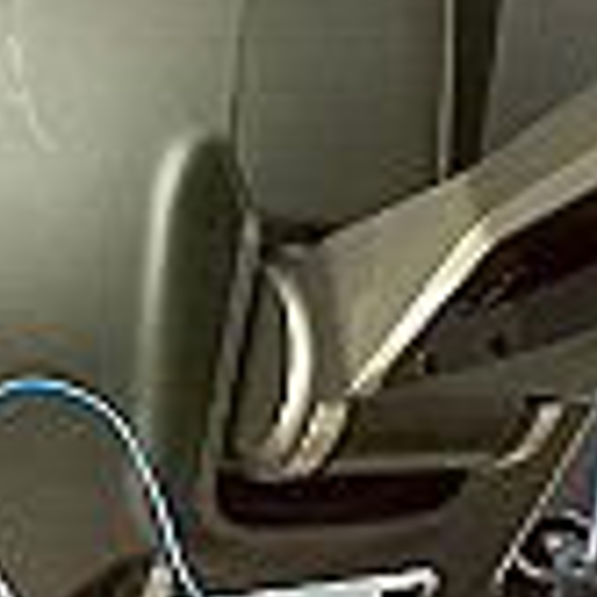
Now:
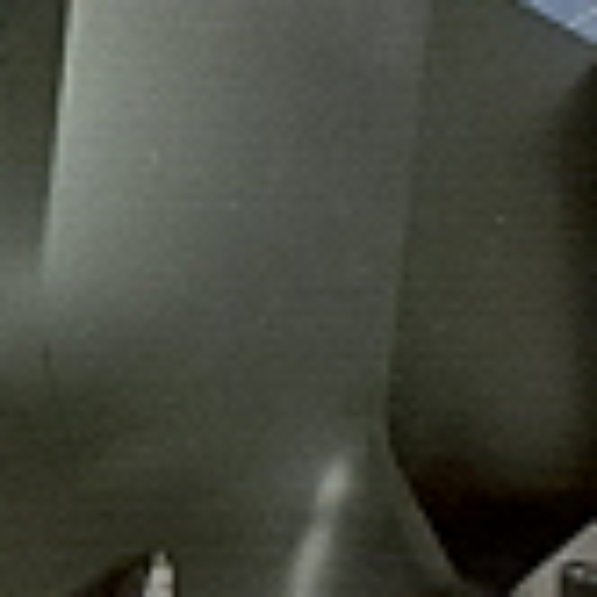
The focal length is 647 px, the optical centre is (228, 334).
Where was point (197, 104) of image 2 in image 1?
out of view
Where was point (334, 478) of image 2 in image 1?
[193, 156]
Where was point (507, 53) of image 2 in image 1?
out of view
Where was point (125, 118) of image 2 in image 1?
out of view
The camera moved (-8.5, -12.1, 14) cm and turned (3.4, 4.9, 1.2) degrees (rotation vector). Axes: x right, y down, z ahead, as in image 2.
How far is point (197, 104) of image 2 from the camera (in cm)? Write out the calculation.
In image 1: out of view, so can't triangulate
Depth by eye: about 18.1 cm
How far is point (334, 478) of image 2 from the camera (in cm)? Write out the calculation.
In image 1: (193, 156)
Lens distortion: small
Corrected for the turn = (193, 156) rotated by (-3.4, -4.9, -1.2) degrees = (135, 197)
Parallax in y = 197 - 478 = -281 px
Pixels from centre = 197 - 334 = -137 px
Depth = (focal length * move down - pixels from centre * move ahead) / parallax = (647 * (-12.1) - (-137) * 14) / (-281) = (-7828.7 - (-1918)) / (-281) = -5910.7 / (-281) = 21.0 cm
